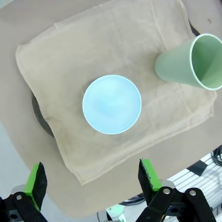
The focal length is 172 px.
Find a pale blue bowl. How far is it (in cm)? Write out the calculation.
Pixel: (111, 104)
Endpoints: (112, 74), (112, 134)
Apparent span = 134 - 74 = 60 px
Physical span ~ 12.4 cm
Depth = focal length * physical span / apparent span = 172 * 12.4 / 60 = 35.5 cm
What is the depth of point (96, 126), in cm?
35.2
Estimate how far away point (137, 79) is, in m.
0.373
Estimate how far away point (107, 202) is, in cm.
43.6
